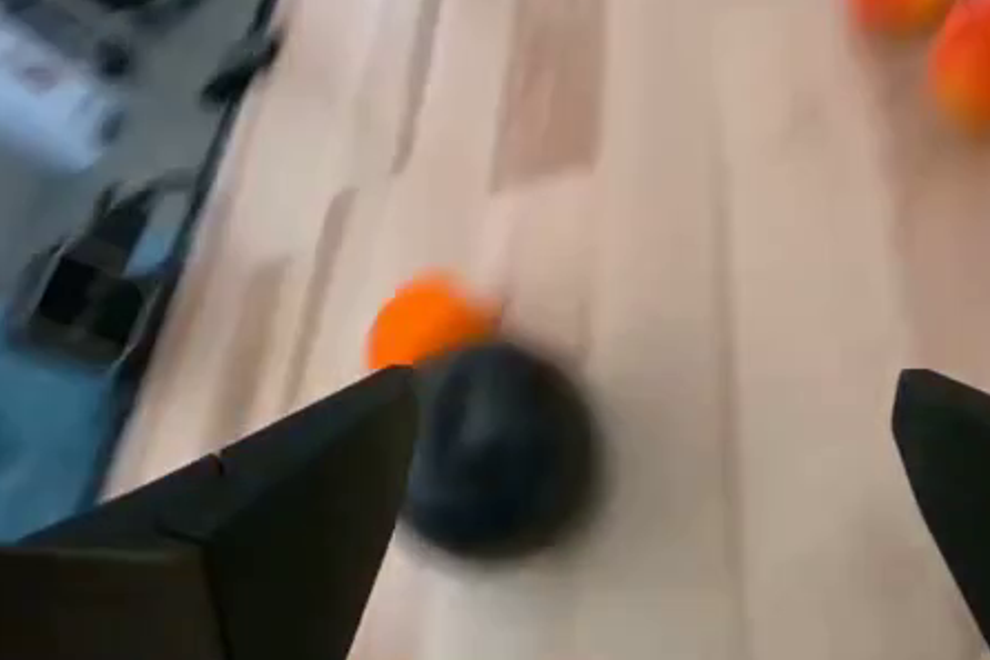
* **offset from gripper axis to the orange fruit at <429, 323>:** 5.9 cm to the left, then 3.1 cm down
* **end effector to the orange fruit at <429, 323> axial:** 9.6 cm
